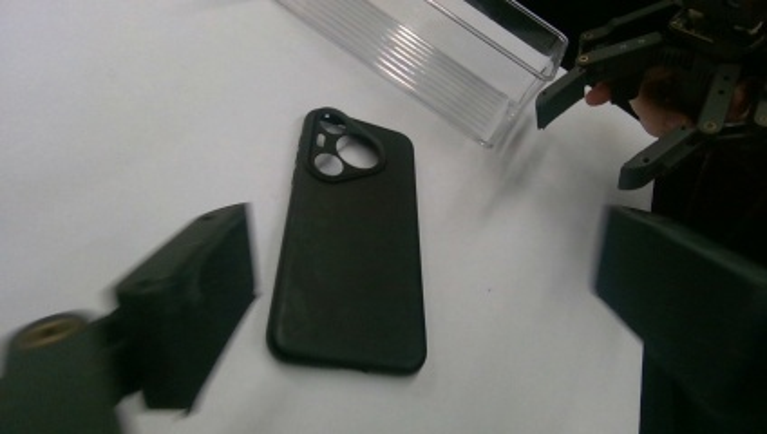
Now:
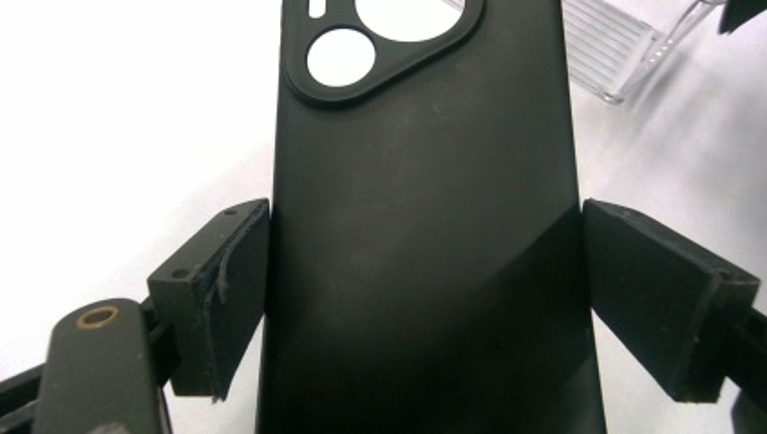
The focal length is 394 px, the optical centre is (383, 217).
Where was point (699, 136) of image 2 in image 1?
[543, 174]
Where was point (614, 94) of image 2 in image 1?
[486, 141]
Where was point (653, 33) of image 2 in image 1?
[509, 100]
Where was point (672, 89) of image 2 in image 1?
[524, 140]
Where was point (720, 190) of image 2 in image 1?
[559, 211]
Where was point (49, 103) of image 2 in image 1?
out of view
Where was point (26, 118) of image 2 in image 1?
out of view
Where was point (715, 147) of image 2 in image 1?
[554, 182]
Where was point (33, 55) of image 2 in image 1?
out of view
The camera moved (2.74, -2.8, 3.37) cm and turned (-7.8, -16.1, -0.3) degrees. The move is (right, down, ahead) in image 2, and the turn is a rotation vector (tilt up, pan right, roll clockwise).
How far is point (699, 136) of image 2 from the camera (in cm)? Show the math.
In image 1: (543, 174)
Lens distortion: small
Without the rotation = (543, 174) rotated by (7.8, 16.1, 0.3) degrees = (701, 106)
Disparity in y = 106 - 136 = -30 px
Pixels from centre = 106 - 217 = -111 px
Depth = (focal length * move down - pixels from centre * move ahead) / disparity = (394 * (-2.8) - (-111) * 3.37) / (-30) = (-1103.2 - (-374.07)) / (-30) = -729.13 / (-30) = 24.3 cm
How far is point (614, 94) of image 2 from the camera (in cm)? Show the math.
In image 1: (486, 141)
Lens distortion: small
Without the rotation = (486, 141) rotated by (7.8, 16.1, 0.3) degrees = (626, 70)
Disparity in y = 70 - 94 = -24 px
Pixels from centre = 70 - 217 = -147 px
Depth = (focal length * move down - pixels from centre * move ahead) / disparity = (394 * (-2.8) - (-147) * 3.37) / (-24) = (-1103.2 - (-495.39)) / (-24) = -607.81 / (-24) = 25.3 cm
